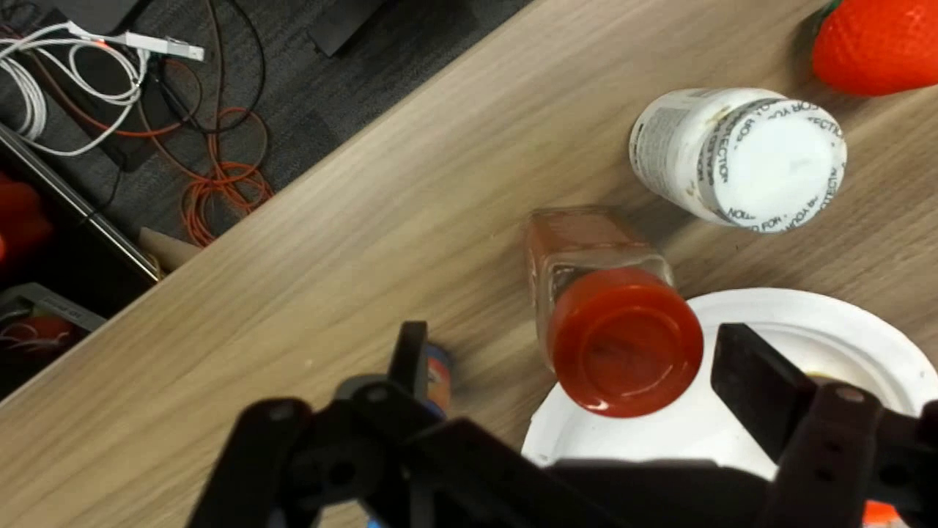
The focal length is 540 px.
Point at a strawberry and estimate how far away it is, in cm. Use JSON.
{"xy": [874, 57], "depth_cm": 19.3}
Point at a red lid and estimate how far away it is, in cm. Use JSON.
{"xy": [623, 332], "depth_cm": 15.2}
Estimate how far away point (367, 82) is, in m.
1.26
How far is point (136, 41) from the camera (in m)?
1.19
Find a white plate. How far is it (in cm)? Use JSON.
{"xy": [835, 339], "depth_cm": 25.0}
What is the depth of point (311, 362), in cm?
27.6
